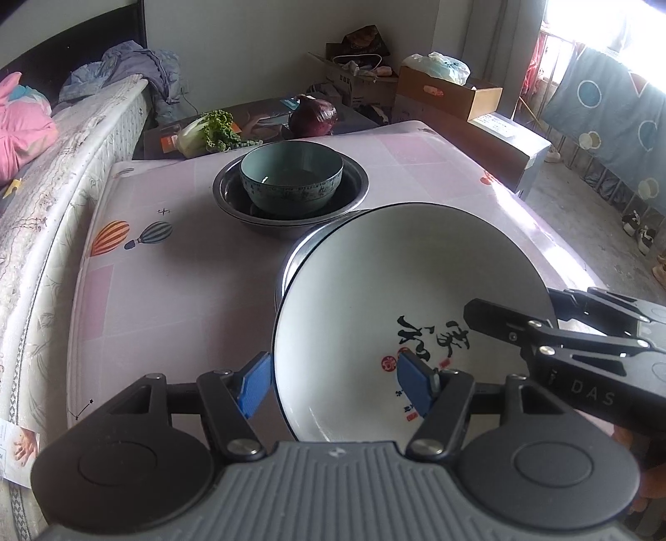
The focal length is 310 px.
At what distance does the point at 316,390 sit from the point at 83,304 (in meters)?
0.278

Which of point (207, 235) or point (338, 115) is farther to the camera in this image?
point (338, 115)

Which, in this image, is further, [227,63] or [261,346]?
[227,63]

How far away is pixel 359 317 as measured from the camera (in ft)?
0.568

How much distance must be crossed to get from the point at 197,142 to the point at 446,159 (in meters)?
0.444

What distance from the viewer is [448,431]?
63 mm

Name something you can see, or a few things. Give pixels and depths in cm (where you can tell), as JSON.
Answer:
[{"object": "teal bowl", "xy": [291, 179]}, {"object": "white plate", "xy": [395, 271], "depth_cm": 18.5}, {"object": "purple cabbage", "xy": [311, 116], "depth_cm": 53.9}, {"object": "leafy cabbage", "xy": [208, 128], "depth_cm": 48.3}, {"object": "table", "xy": [166, 291], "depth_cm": 26.5}]

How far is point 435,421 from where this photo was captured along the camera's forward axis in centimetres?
6.8

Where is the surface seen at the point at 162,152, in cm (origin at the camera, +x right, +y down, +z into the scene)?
(-37.1, -28.0, 55.2)

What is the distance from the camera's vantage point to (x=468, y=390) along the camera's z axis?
0.268 ft

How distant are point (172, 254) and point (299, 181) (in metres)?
0.172

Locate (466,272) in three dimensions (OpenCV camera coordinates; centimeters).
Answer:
(8.4, -0.6, 18.6)

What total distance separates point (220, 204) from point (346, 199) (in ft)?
0.417

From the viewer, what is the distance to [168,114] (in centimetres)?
127.1

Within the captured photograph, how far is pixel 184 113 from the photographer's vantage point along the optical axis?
141.6cm

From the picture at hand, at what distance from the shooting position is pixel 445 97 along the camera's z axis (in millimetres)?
854

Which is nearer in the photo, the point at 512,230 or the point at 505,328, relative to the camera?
the point at 505,328

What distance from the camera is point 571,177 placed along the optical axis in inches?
65.78
